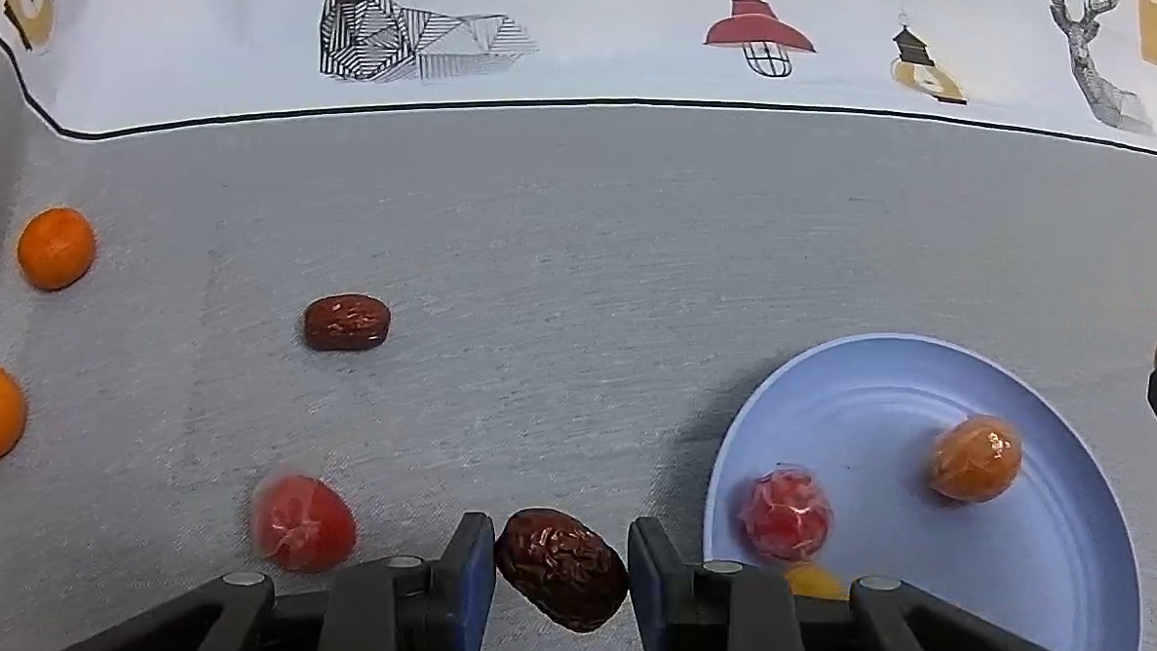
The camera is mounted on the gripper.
Relative to the wrapped red fruit located at (301, 522), which way is the wrapped orange fruit located at (974, 459) in the photo: right or left? Format: JSON
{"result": "right"}
Going by the photo, to move the dark red date to where the wrapped orange fruit located at (974, 459) is, would you go right or left? Format: JSON
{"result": "right"}
To put the wrapped red fruit located at (301, 522) where the light blue plate located at (1064, 564) is, should it go right or left in the photo? Format: JSON
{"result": "right"}
Does the width of the dark red date exceed 3.4 cm? Format: JSON
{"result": false}
The wrapped orange fruit located at (974, 459) won't move. To reach it, does the light blue plate located at (1064, 564) go up or down in the image? Format: JSON
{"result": "up"}
